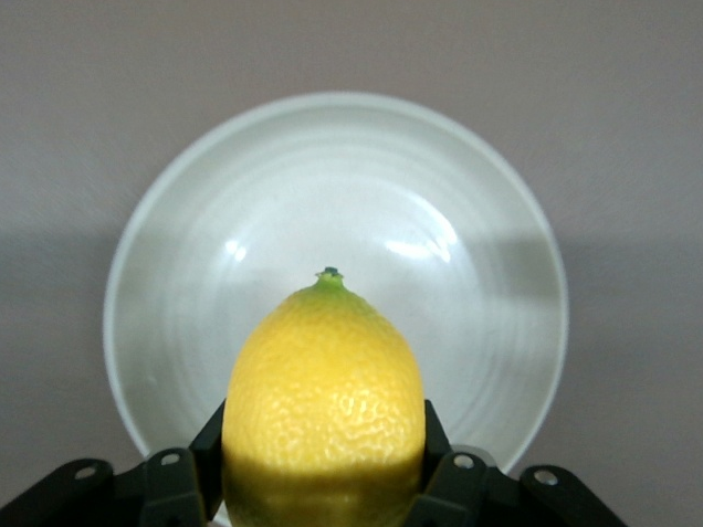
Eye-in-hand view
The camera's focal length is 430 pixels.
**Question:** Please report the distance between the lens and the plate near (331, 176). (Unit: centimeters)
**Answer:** 18.8 cm

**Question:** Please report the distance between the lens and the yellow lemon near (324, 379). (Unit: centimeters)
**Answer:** 11.9 cm

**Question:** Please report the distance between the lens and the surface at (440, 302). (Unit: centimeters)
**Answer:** 20.0 cm

